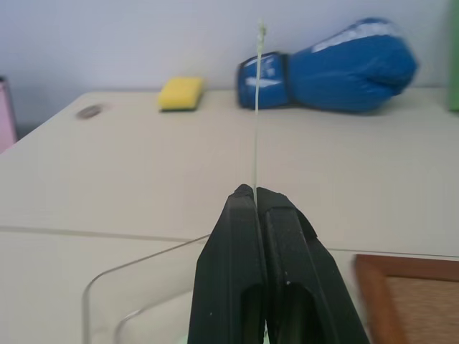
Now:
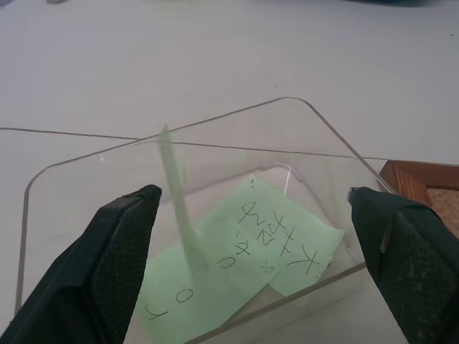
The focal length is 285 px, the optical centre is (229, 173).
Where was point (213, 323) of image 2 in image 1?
out of view
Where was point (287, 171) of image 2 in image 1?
hidden
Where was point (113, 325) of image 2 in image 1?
on the gripper
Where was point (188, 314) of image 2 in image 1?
out of view
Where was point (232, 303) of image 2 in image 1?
out of view
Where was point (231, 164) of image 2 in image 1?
hidden
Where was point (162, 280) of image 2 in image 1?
out of view
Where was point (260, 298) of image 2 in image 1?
out of view
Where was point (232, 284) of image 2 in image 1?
out of view
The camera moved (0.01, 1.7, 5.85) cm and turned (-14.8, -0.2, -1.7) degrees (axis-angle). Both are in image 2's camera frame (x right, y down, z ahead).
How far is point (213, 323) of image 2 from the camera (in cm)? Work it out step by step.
In image 1: out of view, so can't triangulate
Depth ≈ 14.0 cm
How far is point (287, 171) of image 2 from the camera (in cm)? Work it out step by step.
In image 1: hidden, so can't triangulate
Depth ≈ 20.5 cm
